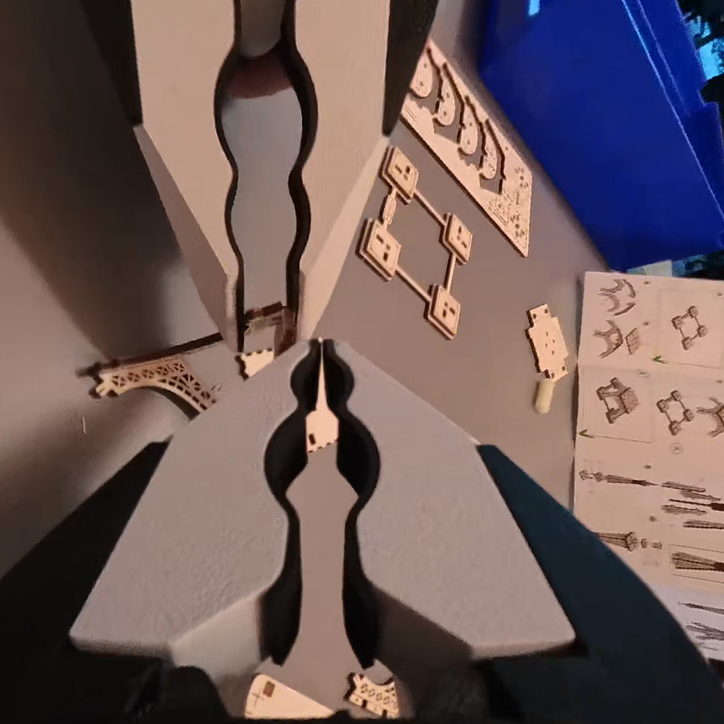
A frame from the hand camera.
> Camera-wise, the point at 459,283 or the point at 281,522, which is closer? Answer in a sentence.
In the comparison between the point at 459,283 and the point at 281,522, the closer to the camera is the point at 281,522.
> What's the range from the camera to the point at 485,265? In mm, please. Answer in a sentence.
The distance between the camera and the point at 485,265 comes out to 376 millimeters.
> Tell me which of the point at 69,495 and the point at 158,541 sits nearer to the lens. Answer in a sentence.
Of the point at 69,495 and the point at 158,541, the one in front from the camera's view is the point at 158,541.
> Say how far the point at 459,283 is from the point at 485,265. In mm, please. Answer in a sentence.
Measured point to point, the point at 459,283 and the point at 485,265 are 40 millimeters apart.
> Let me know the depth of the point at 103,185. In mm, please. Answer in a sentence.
Measured from the camera, the point at 103,185 is 182 millimeters away.
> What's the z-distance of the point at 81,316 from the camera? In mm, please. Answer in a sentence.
The camera sees the point at 81,316 at a depth of 165 millimeters.
